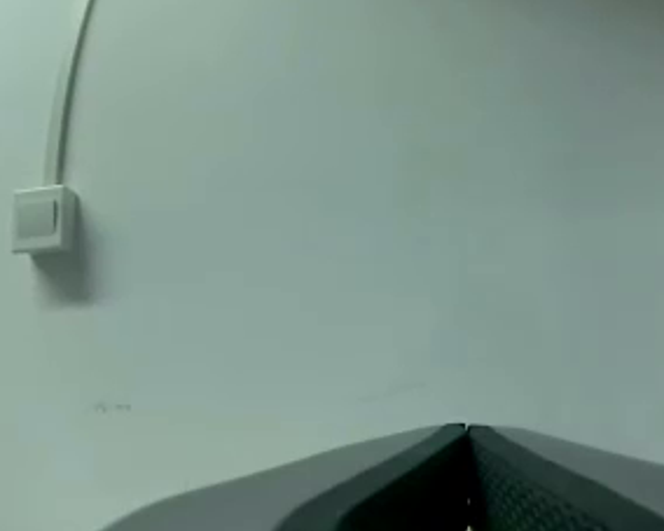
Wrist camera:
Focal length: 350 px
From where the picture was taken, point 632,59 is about sixty-six centimetres away.
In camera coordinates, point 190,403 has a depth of fifty-one centimetres.
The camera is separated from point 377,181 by fifty-six centimetres.
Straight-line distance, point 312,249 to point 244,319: fourteen centimetres.
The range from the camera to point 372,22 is fifty-eight centimetres.
